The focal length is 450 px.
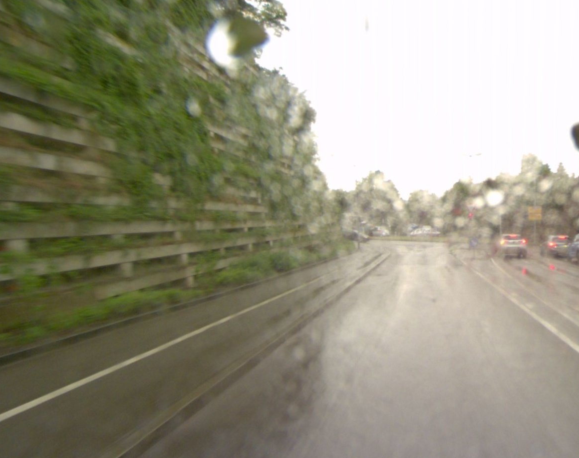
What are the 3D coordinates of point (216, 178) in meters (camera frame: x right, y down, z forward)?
(-2.01, -1.59, 15.73)

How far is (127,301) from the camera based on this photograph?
940 cm

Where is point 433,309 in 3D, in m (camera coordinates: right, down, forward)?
(3.20, 1.78, 9.58)

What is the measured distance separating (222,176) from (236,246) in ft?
8.15

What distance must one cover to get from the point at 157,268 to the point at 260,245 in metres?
7.57

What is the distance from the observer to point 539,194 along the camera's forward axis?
180 ft

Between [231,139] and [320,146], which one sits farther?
[320,146]

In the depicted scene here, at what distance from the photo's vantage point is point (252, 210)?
730 inches

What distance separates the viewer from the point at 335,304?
1073 centimetres

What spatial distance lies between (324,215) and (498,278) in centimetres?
1718

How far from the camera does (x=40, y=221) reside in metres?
9.25

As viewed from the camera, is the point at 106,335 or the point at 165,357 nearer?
the point at 165,357

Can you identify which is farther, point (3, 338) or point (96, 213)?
point (96, 213)

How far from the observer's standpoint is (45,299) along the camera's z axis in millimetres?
8878

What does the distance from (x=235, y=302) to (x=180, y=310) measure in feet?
6.05

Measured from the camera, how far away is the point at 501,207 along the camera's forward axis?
53594mm

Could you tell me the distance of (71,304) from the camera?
26.2ft

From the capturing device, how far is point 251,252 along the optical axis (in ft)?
57.8

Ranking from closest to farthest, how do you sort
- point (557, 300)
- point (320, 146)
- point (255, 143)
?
point (557, 300) < point (255, 143) < point (320, 146)

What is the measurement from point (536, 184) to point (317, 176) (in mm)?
38487

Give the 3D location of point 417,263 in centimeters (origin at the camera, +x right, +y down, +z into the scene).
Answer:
(683, 187, 2338)

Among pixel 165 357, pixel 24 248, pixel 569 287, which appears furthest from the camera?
pixel 569 287

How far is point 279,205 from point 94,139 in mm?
10985
